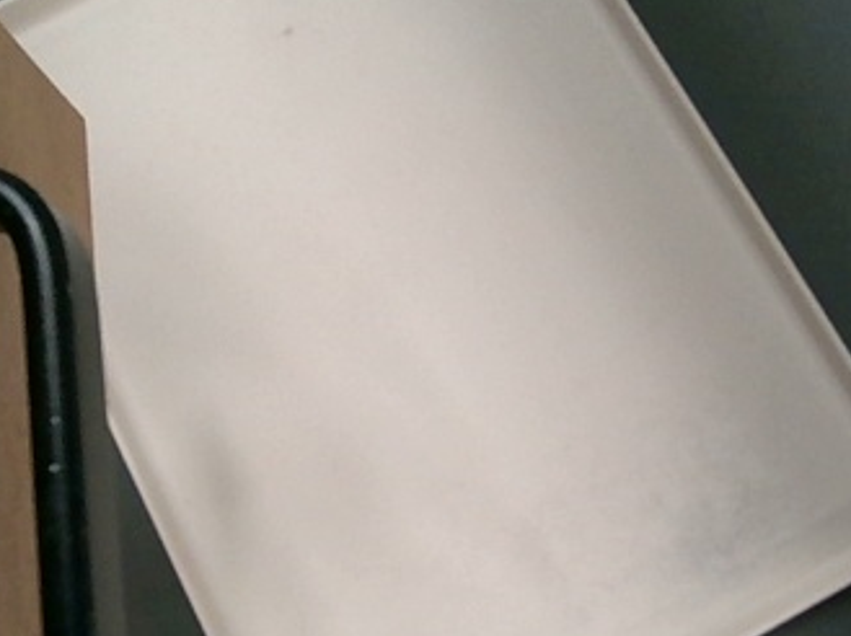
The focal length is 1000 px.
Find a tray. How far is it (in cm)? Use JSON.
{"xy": [497, 425], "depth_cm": 40.1}
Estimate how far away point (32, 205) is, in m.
0.14
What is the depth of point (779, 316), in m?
0.41
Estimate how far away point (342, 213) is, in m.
0.42
